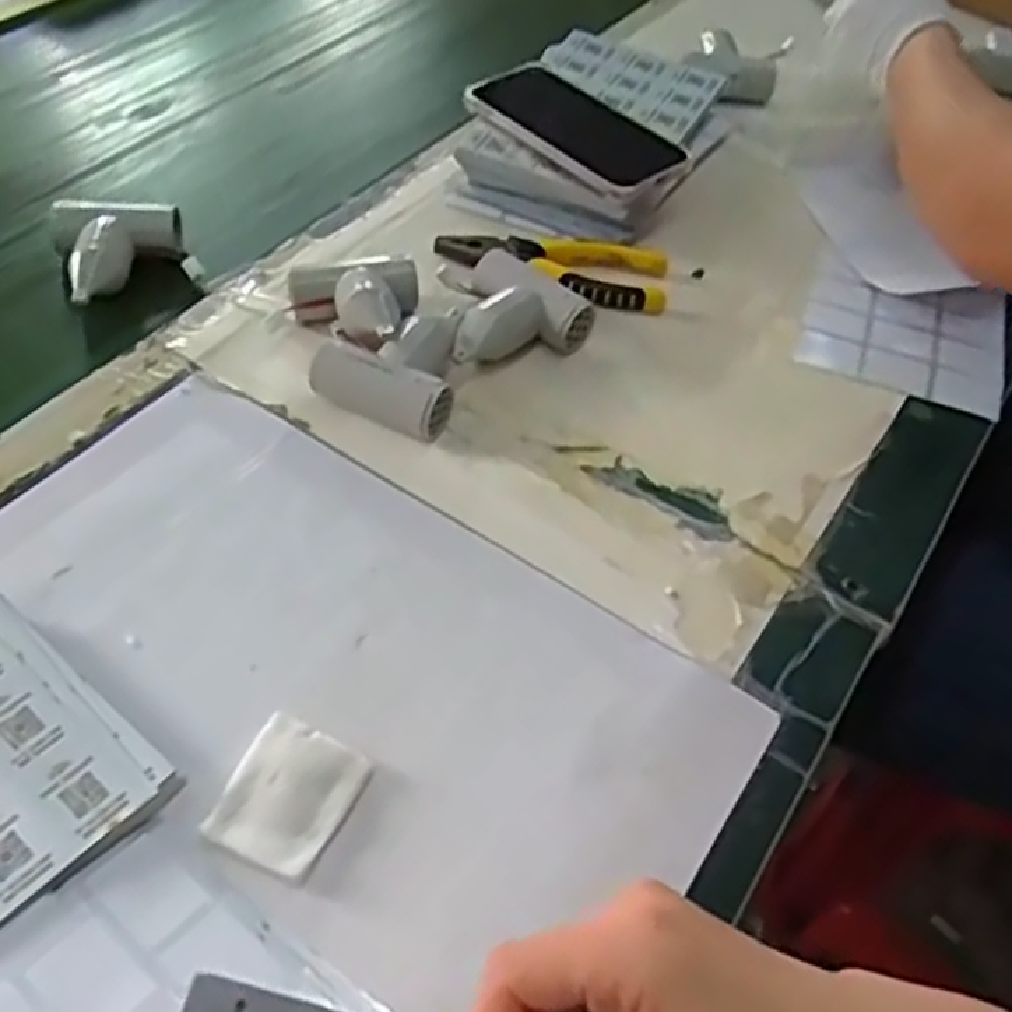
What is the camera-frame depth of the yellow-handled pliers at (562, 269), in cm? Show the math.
Edge pixels: (435, 238), (666, 275)
Physical size across the view ≈ 15.4 cm
Size in the image = √((666 - 435)² + (275 - 238)²) = 234 px
Focal length ≈ 1000 px
Depth = focal length · physical size / size in the image = 1000 · 15.4 / 234 = 65.8 cm
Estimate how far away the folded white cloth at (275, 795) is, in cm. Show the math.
Edge pixels: (326, 735), (248, 861)
Physical size across the view ≈ 6.2 cm
Size in the image = √((326 - 248)² + (861 - 735)²) = 148 px
Depth = focal length · physical size / size in the image = 1000 · 6.2 / 148 = 41.9 cm
